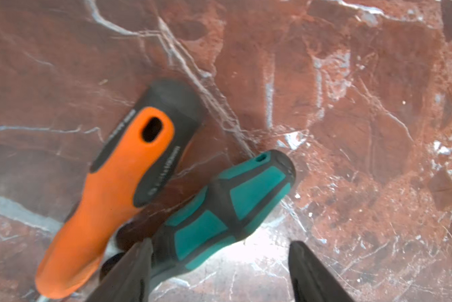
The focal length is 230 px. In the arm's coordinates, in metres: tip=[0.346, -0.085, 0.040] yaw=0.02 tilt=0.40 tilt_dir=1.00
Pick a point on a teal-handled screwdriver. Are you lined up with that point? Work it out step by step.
Teal-handled screwdriver: at (232, 205)
Where the gripper would land: (218, 252)
Gap right in the image ≈ 0.006 m
Gap up in the image ≈ 0.019 m
Image right, in the arm's axes = (cos(yaw), sin(yaw)) = (cos(0.02), sin(0.02)) = (1.000, 0.020)
Image up, in the arm's axes = (-sin(yaw), cos(yaw)) = (-0.020, 1.000)
Move = gap right * image right + gap up * image up = 0.006 * (1.000, 0.020) + 0.019 * (-0.020, 1.000) = (0.006, 0.019) m
Target = tip + move = (0.346, -0.085) + (0.006, 0.019) = (0.352, -0.066) m
Length of the move = sqrt(0.006^2 + 0.019^2) = 0.01992 m
Lined up (within 0.02 m)? 0.01992 < 0.02, so yes
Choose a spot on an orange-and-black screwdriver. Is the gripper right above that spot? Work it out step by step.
Orange-and-black screwdriver: at (136, 161)
Where the gripper would land: (218, 252)
Gap right in the image ≈ -0.030 m
Gap up in the image ≈ 0.040 m
Image right, in the arm's axes = (cos(yaw), sin(yaw)) = (cos(0.02), sin(0.02)) = (1.000, 0.020)
Image up, in the arm's axes = (-sin(yaw), cos(yaw)) = (-0.020, 1.000)
Move = gap right * image right + gap up * image up = -0.030 * (1.000, 0.020) + 0.040 * (-0.020, 1.000) = (-0.031, 0.039) m
Target = tip + move = (0.346, -0.085) + (-0.031, 0.039) = (0.315, -0.046) m
Length of the move = sqrt((-0.031)^2 + 0.039^2) = 0.050 m
Lined up (within 0.02 m)? 0.050 >= 0.02, so no
